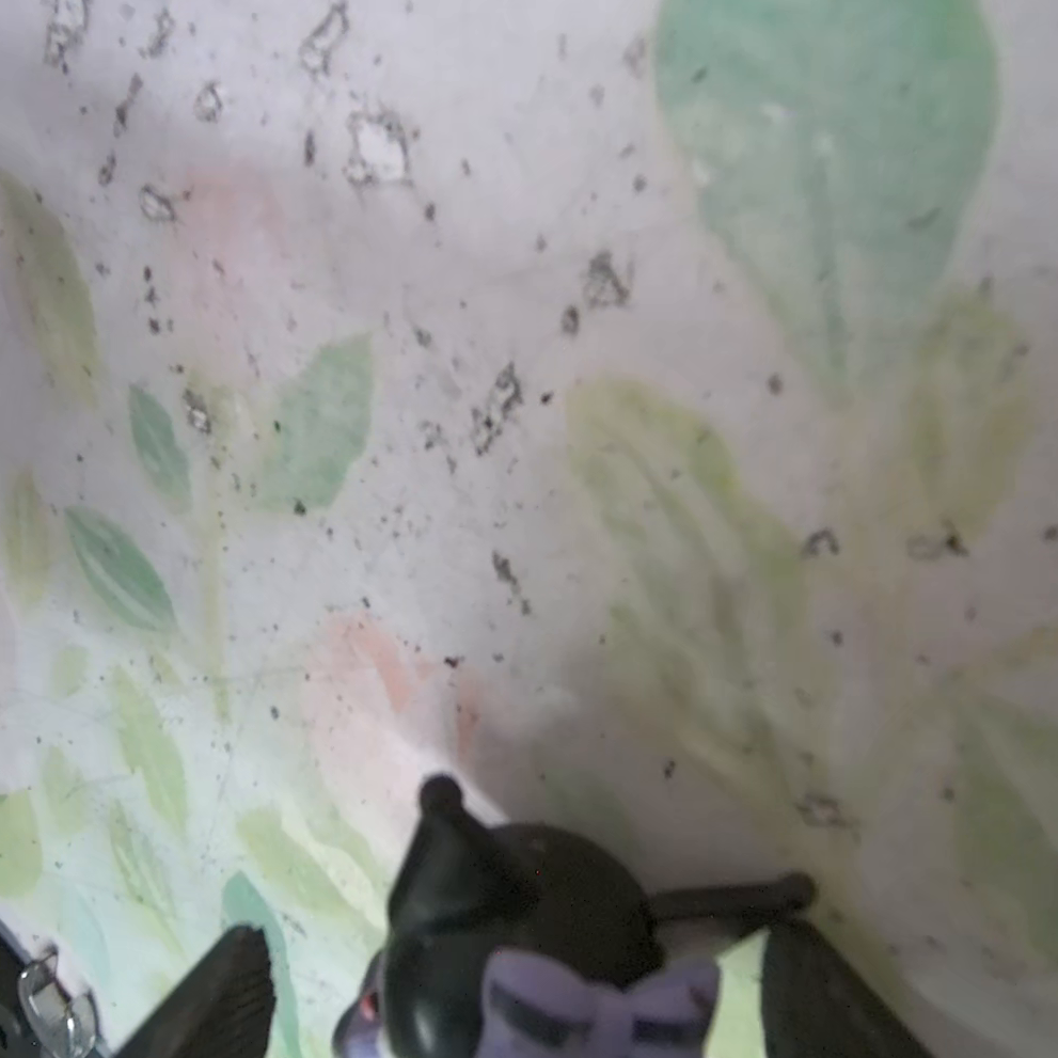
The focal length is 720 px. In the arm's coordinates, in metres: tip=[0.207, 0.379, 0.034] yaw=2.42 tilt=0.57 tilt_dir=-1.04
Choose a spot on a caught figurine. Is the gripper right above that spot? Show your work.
Caught figurine: at (526, 1008)
Where the gripper would land: (509, 964)
Offset right in the image: about 0.008 m
Offset up in the image: about 0.010 m (measured in the arm's xy plane; from this camera angle, the point appears below the landing spot)
Image right, in the arm's axes = (cos(yaw), sin(yaw)) = (cos(2.42), sin(2.42)) = (-0.751, 0.661)
Image up, in the arm's axes = (-sin(yaw), cos(yaw)) = (-0.661, -0.751)
Move = offset right * image right + offset up * image up = 0.008 * (-0.751, 0.661) + 0.010 * (-0.661, -0.751) = (-0.013, -0.002) m
New position = tip + move = (0.207, 0.379) + (-0.013, -0.002) = (0.194, 0.377) m
Length of the move = sqrt((-0.013)^2 + (-0.002)^2) = 0.013 m
Lined up (within 0.02 m)? 0.013 < 0.02, so yes
